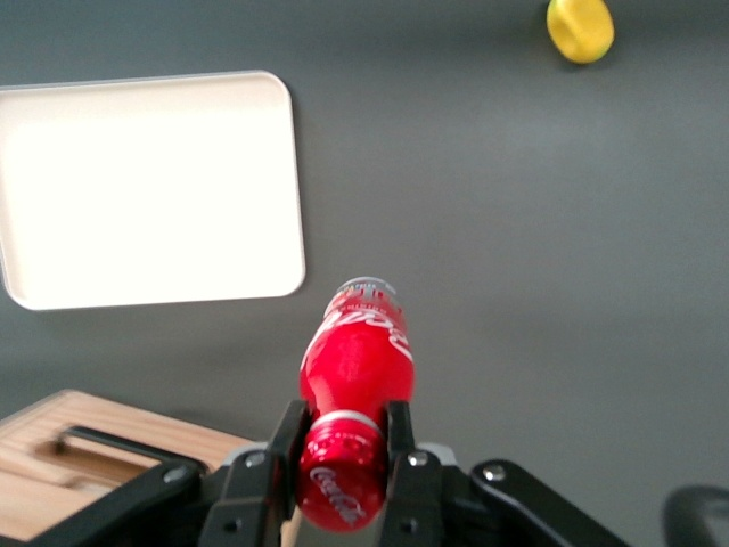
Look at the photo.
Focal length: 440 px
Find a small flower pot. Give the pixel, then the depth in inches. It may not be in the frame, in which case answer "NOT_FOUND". NOT_FOUND
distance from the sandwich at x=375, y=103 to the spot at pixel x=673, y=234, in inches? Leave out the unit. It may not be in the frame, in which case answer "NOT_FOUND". NOT_FOUND
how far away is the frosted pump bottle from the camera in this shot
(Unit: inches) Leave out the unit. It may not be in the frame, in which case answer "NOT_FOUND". NOT_FOUND
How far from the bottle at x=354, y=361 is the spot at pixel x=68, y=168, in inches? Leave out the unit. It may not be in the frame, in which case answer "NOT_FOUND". 20.7
